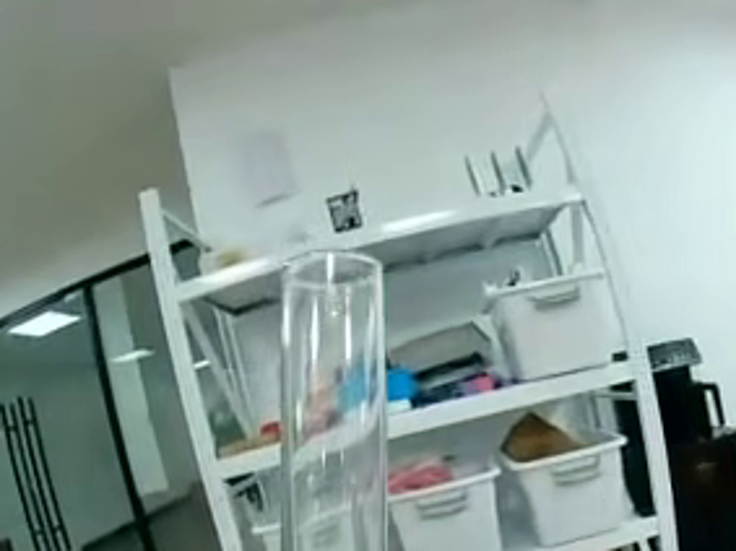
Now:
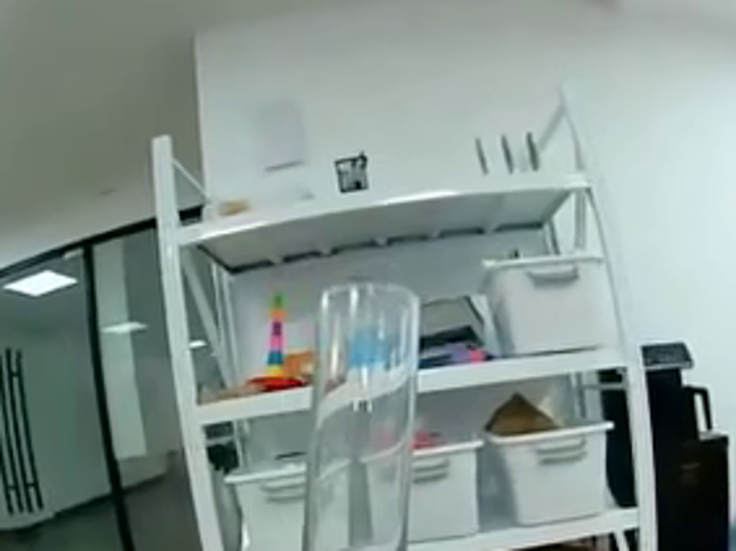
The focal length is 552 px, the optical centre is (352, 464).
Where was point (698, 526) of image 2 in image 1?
[717, 525]
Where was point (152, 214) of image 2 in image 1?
[147, 260]
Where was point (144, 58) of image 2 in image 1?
[120, 97]
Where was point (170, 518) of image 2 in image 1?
[195, 543]
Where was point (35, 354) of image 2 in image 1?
[46, 398]
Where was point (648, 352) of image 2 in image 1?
[655, 352]
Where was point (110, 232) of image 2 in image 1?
[107, 271]
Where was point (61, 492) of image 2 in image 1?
[86, 530]
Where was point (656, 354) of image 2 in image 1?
[663, 354]
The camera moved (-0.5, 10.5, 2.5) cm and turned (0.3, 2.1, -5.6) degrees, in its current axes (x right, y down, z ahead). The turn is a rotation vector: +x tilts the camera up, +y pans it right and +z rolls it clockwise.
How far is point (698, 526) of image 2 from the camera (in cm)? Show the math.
Same point in image 1: (717, 525)
Lens distortion: too large to triangulate
Estimated depth: about 142.0 cm
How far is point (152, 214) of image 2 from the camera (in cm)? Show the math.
Same point in image 1: (147, 260)
Lens distortion: too large to triangulate
Estimated depth: about 301.0 cm
